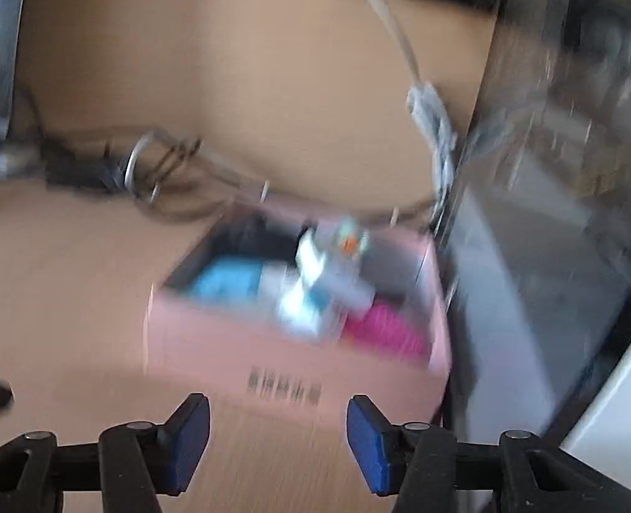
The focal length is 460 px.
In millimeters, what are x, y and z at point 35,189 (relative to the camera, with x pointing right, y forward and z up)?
(-349, 501, 91)

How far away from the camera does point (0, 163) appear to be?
1.699 ft

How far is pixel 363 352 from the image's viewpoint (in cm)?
26.1

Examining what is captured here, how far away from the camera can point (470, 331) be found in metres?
0.305

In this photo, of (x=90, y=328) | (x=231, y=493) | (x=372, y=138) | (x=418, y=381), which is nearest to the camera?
(x=231, y=493)

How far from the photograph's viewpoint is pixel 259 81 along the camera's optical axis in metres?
0.509

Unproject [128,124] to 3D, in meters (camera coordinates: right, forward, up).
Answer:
(-0.238, 0.549, 0.176)

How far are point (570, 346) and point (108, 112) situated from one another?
1.899 feet

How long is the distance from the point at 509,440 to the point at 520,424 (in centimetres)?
11.3

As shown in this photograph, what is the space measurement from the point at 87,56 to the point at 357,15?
0.346 meters

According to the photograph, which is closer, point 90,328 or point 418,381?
point 418,381

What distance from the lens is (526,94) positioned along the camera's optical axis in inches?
11.64

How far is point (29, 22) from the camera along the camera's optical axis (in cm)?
49.7

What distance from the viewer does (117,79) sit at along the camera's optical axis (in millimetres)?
525

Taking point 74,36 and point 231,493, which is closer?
point 231,493

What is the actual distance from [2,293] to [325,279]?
27.0cm

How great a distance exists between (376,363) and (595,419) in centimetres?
14.8

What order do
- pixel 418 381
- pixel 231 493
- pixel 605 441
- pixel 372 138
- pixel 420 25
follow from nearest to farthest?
pixel 605 441, pixel 231 493, pixel 418 381, pixel 420 25, pixel 372 138

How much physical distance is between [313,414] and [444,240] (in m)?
0.242

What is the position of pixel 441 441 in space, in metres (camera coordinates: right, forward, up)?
(0.026, 0.087, -0.037)

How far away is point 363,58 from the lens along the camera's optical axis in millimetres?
480

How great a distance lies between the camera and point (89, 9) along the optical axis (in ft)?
1.600
